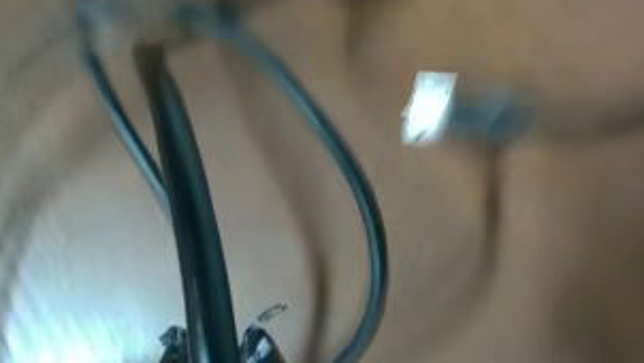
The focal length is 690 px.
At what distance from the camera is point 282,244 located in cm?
23.7

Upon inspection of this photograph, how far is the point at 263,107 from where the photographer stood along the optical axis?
0.816 feet

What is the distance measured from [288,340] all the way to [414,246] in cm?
5.1

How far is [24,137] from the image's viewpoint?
252mm

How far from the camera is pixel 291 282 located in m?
0.234

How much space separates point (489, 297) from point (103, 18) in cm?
17.3

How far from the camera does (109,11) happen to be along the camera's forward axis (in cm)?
26.2

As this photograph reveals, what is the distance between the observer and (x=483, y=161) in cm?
24.0

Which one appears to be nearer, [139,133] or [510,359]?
[510,359]

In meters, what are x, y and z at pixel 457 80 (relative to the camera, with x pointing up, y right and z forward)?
(0.035, 0.045, 0.246)

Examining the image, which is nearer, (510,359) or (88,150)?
(510,359)

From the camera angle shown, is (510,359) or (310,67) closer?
(510,359)

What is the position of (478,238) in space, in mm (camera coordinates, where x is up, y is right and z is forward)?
(-18, 49, 234)

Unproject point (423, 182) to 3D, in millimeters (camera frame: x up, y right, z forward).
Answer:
(0, 33, 239)

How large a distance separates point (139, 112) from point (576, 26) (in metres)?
0.155

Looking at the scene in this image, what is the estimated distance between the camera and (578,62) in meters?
0.245

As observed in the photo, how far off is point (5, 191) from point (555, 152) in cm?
19.5

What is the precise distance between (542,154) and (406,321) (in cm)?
7.0

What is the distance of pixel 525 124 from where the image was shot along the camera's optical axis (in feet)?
0.792

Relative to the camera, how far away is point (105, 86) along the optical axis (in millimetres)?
255

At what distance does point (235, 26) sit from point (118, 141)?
62mm
